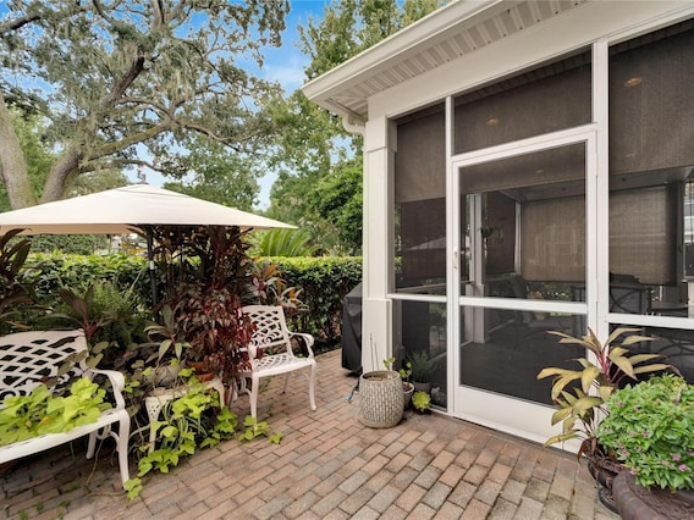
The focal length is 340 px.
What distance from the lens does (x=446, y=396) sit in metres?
2.97

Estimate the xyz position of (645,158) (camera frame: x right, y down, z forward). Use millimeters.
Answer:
(1891, -644, 2064)

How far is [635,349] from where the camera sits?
2100mm

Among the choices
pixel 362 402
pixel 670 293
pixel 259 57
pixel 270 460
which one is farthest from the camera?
pixel 259 57

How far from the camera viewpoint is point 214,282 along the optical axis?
299 centimetres

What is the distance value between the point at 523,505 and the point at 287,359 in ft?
6.91

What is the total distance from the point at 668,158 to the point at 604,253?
2.16ft

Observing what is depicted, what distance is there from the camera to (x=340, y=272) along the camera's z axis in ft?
18.0

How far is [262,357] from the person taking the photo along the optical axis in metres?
3.25

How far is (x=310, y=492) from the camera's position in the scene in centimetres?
206

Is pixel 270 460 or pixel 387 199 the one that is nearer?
pixel 270 460

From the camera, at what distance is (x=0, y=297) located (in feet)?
8.09

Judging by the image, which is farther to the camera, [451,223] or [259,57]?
[259,57]

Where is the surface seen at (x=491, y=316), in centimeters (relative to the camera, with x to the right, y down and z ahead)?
(118, 46, 269)

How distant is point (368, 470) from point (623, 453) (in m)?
1.46

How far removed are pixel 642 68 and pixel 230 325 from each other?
3.42m

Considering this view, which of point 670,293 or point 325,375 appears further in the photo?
point 325,375

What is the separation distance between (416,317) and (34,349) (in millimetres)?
2905

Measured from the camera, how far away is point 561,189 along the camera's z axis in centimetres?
237

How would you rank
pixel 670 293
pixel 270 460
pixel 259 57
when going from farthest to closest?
pixel 259 57, pixel 270 460, pixel 670 293

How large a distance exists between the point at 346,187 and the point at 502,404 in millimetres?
7302

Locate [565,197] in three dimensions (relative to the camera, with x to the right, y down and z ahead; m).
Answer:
(1.56, -0.45, 2.35)

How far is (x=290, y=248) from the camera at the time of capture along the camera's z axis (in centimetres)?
612
